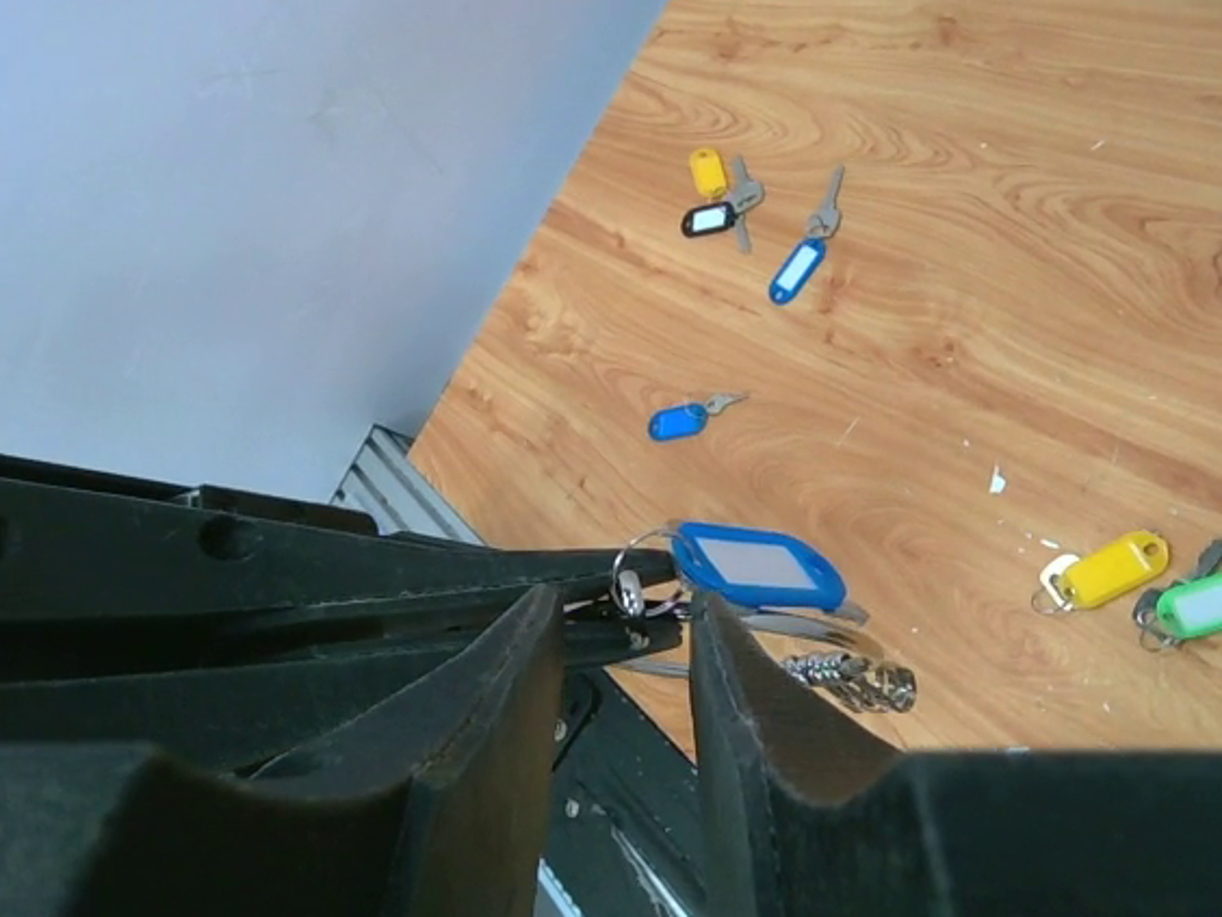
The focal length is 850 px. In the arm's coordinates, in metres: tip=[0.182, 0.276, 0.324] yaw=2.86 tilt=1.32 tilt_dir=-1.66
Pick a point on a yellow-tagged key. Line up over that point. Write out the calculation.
Yellow-tagged key: pixel (1132, 560)
Going straight down, the gripper lands at: (1059, 753)
Gap right in the picture ~ 0.047 m
Gap up in the picture ~ 0.080 m
Picture right, in the arm's axes = (cos(yaw), sin(yaw)) = (cos(2.86), sin(2.86)) = (-0.961, 0.278)
Picture up, in the arm's axes = (-sin(yaw), cos(yaw)) = (-0.278, -0.961)
Move = gap right * picture right + gap up * picture up = 0.047 * (-0.961, 0.278) + 0.080 * (-0.278, -0.961) = (-0.067, -0.064) m
New position = tip + move = (0.182, 0.276) + (-0.067, -0.064) = (0.115, 0.212) m
Length of the move = sqrt((-0.067)**2 + (-0.064)**2) = 0.093 m
Already lined up (within 0.02 m)? 0.093 >= 0.02, so no
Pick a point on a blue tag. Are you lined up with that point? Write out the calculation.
Blue tag: pixel (757, 569)
Going straight down, the gripper lands at: (1059, 753)
Gap right in the picture ~ 0.016 m (measured in the arm's xy plane; from this camera angle, the point appears left of the landing spot)
Gap up in the picture ~ 0.010 m
Picture right, in the arm's axes = (cos(yaw), sin(yaw)) = (cos(2.86), sin(2.86)) = (-0.961, 0.278)
Picture up, in the arm's axes = (-sin(yaw), cos(yaw)) = (-0.278, -0.961)
Move = gap right * picture right + gap up * picture up = 0.016 * (-0.961, 0.278) + 0.010 * (-0.278, -0.961) = (-0.018, -0.005) m
New position = tip + move = (0.182, 0.276) + (-0.018, -0.005) = (0.164, 0.271) m
Length of the move = sqrt((-0.018)**2 + (-0.005)**2) = 0.019 m
Lined up (within 0.02 m)? 0.019 < 0.02, so yes
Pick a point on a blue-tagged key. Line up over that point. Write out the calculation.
Blue-tagged key: pixel (683, 419)
Going straight down, the gripper lands at: (1059, 753)
Gap right in the picture ~ -0.199 m
Gap up in the picture ~ 0.230 m
Picture right, in the arm's axes = (cos(yaw), sin(yaw)) = (cos(2.86), sin(2.86)) = (-0.961, 0.278)
Picture up, in the arm's axes = (-sin(yaw), cos(yaw)) = (-0.278, -0.961)
Move = gap right * picture right + gap up * picture up = -0.199 * (-0.961, 0.278) + 0.230 * (-0.278, -0.961) = (0.127, -0.276) m
New position = tip + move = (0.182, 0.276) + (0.127, -0.276) = (0.309, 0.000) m
Length of the move = sqrt(0.127**2 + (-0.276)**2) = 0.304 m
Already lined up (within 0.02 m)? 0.304 >= 0.02, so no
